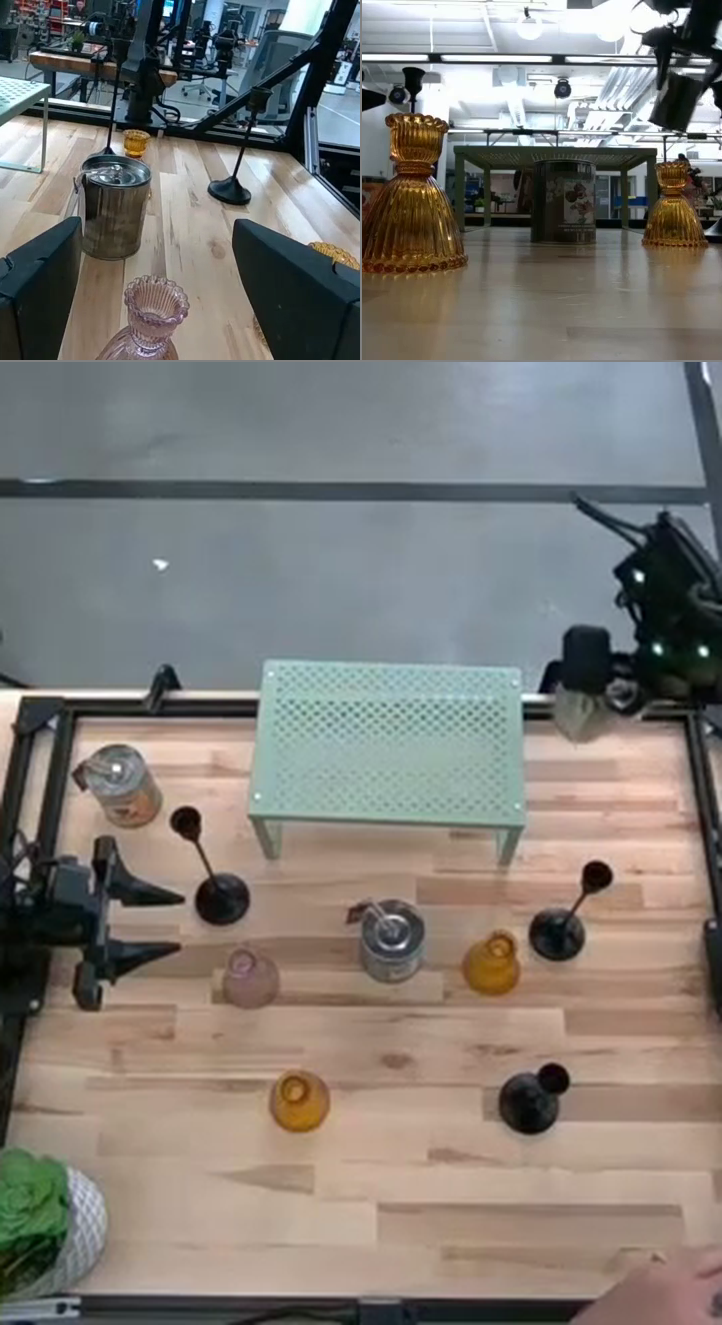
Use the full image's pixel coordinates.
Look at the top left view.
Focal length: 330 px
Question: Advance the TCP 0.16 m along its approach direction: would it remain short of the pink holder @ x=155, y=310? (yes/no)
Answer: No.

